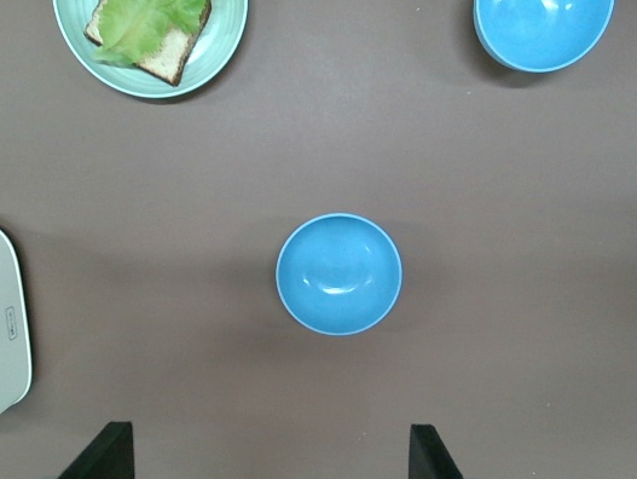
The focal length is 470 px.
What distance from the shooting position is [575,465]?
60.5 cm

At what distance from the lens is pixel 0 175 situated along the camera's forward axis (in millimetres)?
527

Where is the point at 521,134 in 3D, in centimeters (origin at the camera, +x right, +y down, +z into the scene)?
(22.8, -11.7, 53.7)

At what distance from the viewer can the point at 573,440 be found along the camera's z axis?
23.61 inches

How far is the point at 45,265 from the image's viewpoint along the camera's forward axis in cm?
54.6

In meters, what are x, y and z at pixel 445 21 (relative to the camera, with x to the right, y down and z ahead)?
(0.136, -0.235, 0.516)

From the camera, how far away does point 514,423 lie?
1.947ft

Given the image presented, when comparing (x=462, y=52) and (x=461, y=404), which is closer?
(x=462, y=52)

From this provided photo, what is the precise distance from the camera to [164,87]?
0.508 m

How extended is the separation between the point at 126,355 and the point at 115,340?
0.074ft

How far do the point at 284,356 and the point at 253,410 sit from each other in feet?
0.276

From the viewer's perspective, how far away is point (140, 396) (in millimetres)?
575

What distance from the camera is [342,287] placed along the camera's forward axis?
554mm

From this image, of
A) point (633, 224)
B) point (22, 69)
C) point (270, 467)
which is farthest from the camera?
point (270, 467)

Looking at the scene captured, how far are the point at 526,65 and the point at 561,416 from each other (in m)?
0.427

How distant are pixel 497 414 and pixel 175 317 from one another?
1.381ft

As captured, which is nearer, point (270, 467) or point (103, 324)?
point (103, 324)

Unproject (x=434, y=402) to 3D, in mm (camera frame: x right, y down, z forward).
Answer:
(146, 205, 586)

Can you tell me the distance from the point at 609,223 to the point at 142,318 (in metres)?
0.567

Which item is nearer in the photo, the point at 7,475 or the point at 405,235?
the point at 405,235

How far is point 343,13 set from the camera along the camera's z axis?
512 mm

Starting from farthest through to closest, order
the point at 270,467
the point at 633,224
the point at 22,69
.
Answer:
the point at 270,467, the point at 633,224, the point at 22,69

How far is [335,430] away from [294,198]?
0.297m
